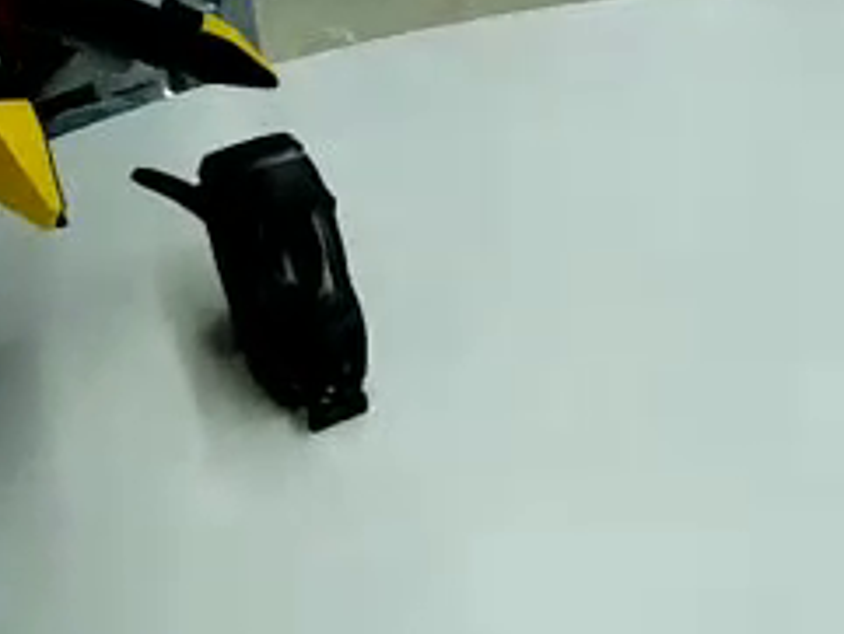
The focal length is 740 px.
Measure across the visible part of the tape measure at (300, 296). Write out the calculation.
True size: about 11.3 cm
Endpoints: (213, 153), (367, 407)
Apparent size = sqrt((367 - 213)^2 + (407 - 153)^2) = 297 px
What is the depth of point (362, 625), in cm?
20.6
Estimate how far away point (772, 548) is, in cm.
22.1
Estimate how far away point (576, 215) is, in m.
0.380
